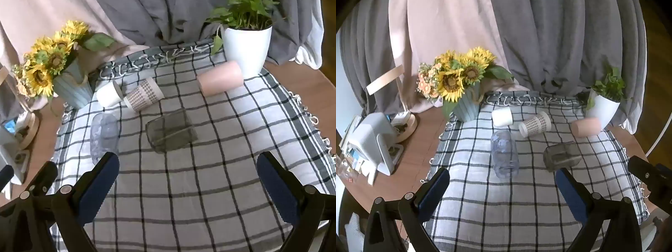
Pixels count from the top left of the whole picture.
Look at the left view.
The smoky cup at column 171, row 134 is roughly 106 millimeters across.
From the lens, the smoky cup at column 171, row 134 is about 377 millimeters away.
